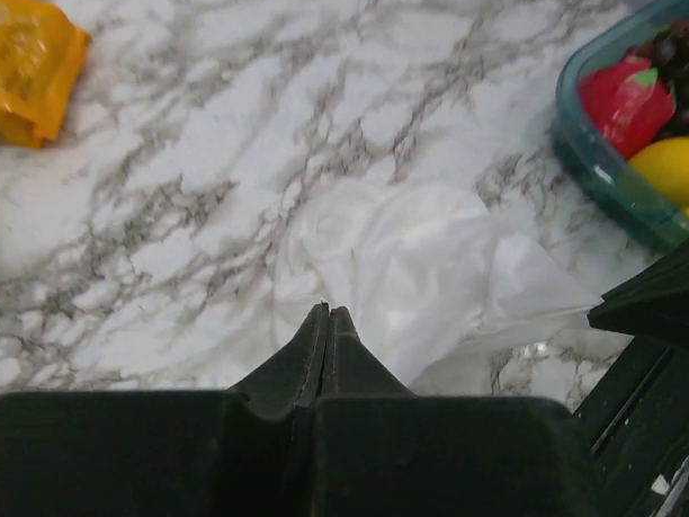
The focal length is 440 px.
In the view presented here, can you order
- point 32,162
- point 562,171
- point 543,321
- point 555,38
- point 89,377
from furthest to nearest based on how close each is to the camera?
point 555,38
point 562,171
point 32,162
point 89,377
point 543,321

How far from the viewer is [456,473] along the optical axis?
30mm

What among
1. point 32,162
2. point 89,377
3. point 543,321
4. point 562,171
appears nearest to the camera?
point 543,321

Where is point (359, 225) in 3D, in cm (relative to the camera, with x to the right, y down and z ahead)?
(1.4, -3.0, 40.9)

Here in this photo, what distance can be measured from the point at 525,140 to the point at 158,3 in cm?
45.4

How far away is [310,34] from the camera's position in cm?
51.8

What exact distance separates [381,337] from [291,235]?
0.14m

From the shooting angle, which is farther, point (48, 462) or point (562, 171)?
point (562, 171)

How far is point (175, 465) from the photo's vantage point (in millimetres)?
31

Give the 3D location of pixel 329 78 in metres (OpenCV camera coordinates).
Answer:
(-0.017, -0.203, 0.498)

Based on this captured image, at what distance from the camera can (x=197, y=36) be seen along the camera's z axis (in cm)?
50.4

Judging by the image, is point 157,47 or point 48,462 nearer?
point 48,462

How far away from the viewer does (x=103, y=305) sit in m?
0.39

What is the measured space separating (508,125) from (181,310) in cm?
39.7

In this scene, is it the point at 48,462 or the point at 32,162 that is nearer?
the point at 48,462

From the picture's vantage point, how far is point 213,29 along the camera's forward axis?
50.9cm

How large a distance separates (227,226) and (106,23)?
29.5 cm

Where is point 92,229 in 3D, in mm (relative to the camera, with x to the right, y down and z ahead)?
(-237, -28, 415)

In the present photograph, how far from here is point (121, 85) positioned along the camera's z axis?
473mm

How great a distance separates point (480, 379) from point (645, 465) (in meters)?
0.16

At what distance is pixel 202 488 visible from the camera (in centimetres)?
3.3

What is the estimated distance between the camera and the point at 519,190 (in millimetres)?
466

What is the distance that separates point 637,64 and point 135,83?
51.1cm
